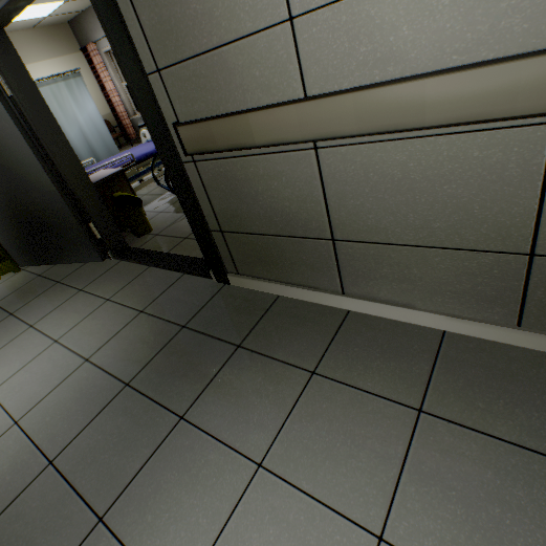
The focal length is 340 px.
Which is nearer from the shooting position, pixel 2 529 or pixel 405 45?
pixel 405 45

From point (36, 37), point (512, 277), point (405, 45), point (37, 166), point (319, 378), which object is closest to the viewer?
point (405, 45)

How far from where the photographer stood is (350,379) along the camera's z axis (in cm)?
164

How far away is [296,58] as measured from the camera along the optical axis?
132 centimetres

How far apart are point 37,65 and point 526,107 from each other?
428 inches

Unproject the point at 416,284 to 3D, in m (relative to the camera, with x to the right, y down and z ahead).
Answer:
(0.70, 0.05, 1.69)

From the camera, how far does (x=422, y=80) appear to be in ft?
3.65

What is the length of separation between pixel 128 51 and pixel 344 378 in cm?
200

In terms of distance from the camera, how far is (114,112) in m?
9.42

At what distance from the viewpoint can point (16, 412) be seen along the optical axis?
2.02 m

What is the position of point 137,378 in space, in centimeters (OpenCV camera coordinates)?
(-82, 64, 200)

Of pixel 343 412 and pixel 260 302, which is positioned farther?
pixel 260 302

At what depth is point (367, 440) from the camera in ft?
4.60

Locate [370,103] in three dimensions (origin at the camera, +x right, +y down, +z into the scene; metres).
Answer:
(0.35, -0.62, 1.24)

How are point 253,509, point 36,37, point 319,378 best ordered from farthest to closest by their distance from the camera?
point 36,37
point 319,378
point 253,509

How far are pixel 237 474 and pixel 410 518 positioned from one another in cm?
66

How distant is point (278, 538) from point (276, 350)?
86 centimetres

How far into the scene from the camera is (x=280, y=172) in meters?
1.69

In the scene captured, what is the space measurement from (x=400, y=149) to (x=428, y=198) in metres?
0.23

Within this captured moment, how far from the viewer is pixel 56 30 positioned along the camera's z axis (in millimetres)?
8306

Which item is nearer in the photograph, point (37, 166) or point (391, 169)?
point (391, 169)

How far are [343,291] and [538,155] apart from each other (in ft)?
3.57

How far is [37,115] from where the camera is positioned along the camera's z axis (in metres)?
2.72
